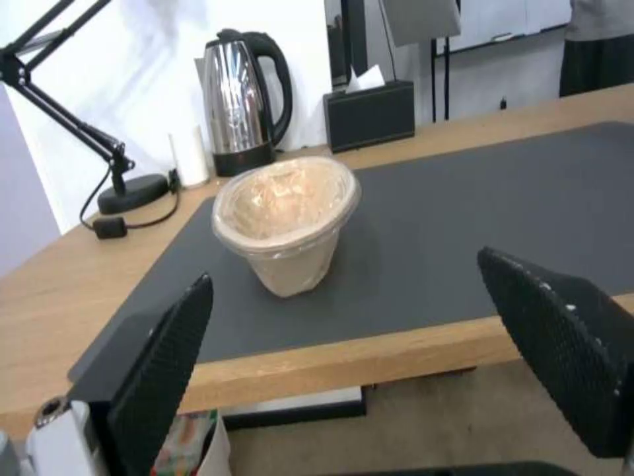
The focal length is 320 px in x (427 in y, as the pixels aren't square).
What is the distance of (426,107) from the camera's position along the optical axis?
112.13 inches

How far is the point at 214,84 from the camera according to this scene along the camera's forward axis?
76.5 cm

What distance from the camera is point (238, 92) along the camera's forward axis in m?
0.75

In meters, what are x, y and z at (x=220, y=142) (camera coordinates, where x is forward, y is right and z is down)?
(0.787, -0.239, -0.184)

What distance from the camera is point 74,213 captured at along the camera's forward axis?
104.2cm

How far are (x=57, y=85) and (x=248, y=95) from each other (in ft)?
2.06

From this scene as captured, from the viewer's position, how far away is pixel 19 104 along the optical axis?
924mm

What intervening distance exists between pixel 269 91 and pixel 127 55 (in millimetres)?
421

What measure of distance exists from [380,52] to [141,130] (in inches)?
90.42

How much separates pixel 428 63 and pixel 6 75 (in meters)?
2.75

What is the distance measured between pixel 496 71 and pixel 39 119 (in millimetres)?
2998

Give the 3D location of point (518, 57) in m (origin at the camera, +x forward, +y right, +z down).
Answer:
(2.621, 1.652, -1.143)

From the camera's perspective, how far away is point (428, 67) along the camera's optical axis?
2.74 metres

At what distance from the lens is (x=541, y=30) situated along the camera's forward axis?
2.50 meters

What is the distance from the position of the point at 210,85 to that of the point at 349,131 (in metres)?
0.35

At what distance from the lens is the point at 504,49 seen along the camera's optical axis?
2.61 m

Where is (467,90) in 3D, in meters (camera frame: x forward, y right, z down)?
(2.724, 1.277, -0.971)

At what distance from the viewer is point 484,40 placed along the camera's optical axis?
2543mm
